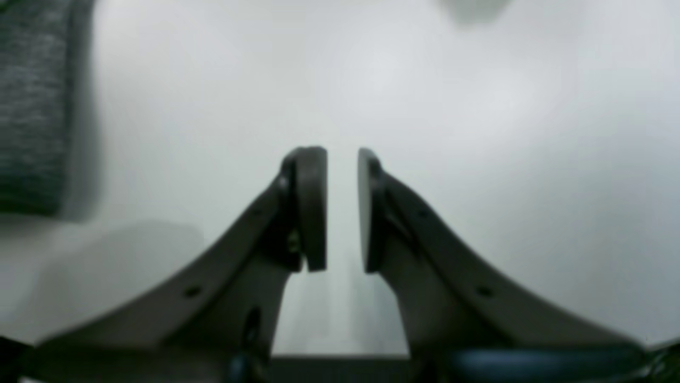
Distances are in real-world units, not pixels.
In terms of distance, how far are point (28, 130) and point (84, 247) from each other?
0.197 feet

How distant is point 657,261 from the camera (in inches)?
10.01

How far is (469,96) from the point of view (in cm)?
21.5

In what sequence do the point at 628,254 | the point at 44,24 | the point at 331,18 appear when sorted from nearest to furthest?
the point at 44,24
the point at 331,18
the point at 628,254

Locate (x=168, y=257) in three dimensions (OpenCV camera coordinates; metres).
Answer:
(-0.090, 0.034, 0.150)

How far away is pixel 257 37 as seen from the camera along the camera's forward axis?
0.560 feet

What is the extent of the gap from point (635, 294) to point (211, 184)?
351 mm

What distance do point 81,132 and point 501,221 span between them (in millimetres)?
263

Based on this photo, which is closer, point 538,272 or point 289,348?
point 289,348

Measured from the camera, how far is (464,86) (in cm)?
21.5

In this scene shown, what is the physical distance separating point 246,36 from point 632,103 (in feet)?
1.063

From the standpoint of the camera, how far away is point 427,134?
0.664 feet

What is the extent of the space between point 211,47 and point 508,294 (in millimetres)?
180

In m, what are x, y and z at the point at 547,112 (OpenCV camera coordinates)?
(0.168, -0.065, 0.236)

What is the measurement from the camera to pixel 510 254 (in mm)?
217

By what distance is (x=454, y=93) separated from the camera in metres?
0.212

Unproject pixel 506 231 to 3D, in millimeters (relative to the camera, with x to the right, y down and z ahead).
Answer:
(123, 30, 217)

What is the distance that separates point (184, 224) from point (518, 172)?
0.765ft

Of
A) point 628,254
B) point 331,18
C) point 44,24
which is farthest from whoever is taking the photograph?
point 628,254

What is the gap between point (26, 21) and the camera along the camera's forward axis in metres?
0.135

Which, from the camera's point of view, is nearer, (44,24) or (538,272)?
(44,24)

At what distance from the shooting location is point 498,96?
22.3 cm

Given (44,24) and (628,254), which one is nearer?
(44,24)
